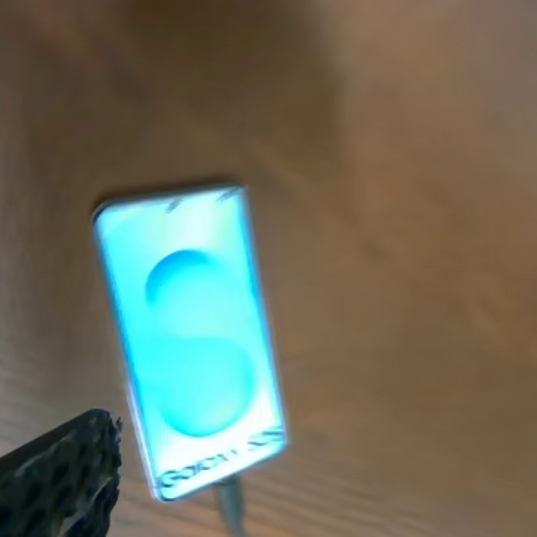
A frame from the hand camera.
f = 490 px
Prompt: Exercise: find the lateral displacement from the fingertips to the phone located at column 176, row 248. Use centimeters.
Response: 7.3 to the left

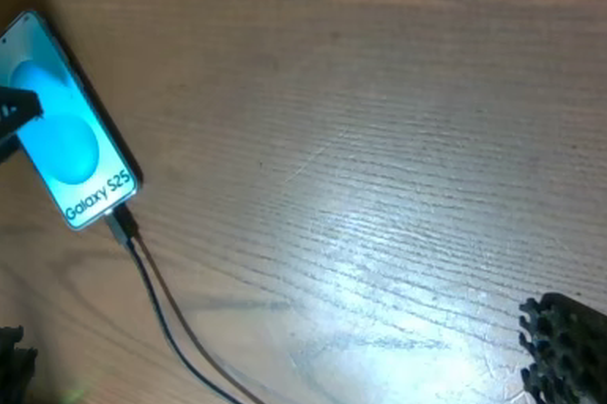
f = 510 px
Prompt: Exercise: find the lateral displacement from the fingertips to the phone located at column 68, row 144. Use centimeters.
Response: 13.3 to the left

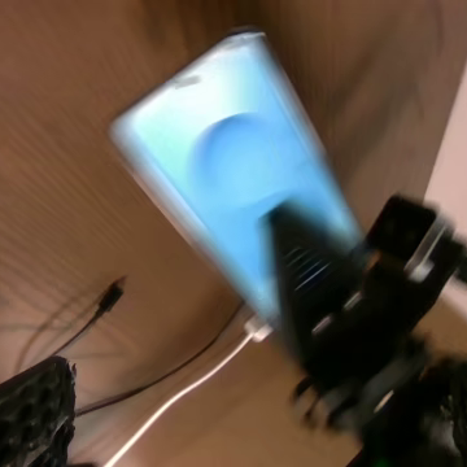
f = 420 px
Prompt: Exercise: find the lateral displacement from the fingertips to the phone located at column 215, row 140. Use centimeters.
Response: 1.9 to the left

